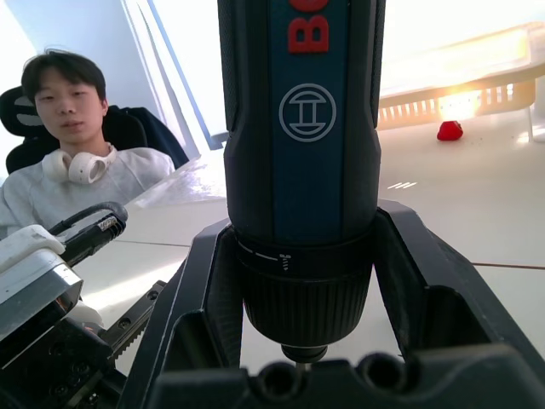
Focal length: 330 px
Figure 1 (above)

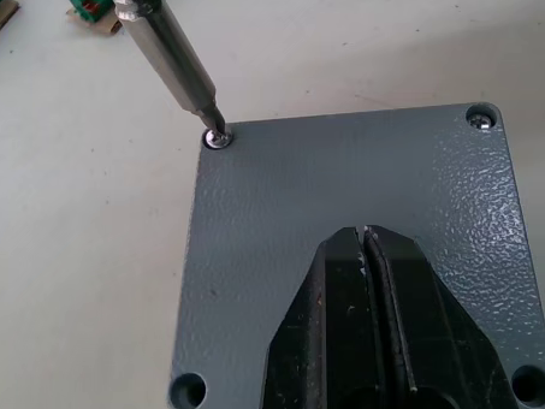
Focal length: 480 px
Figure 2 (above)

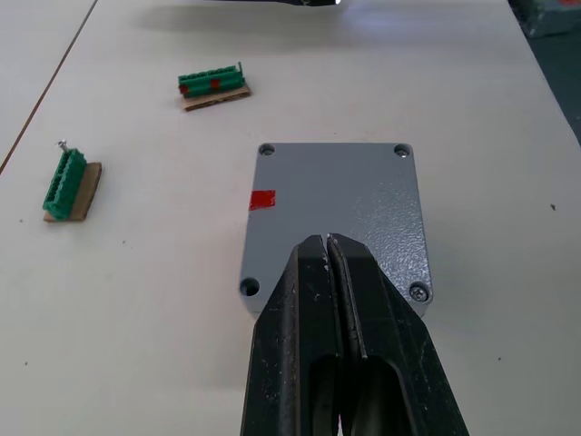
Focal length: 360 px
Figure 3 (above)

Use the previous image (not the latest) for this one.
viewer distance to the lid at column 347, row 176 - 11.3 centimetres
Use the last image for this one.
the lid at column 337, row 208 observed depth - 13.7 centimetres
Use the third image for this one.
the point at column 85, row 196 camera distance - 22.5 centimetres
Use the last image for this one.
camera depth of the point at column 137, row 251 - 20.7 centimetres
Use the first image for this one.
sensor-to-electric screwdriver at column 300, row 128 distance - 6.5 centimetres
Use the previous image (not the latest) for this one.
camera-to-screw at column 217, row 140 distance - 12.6 centimetres
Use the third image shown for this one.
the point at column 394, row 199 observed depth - 13.9 centimetres
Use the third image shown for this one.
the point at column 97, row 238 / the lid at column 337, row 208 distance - 15.6 centimetres
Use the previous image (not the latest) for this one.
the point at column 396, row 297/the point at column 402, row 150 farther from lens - the point at column 402, row 150
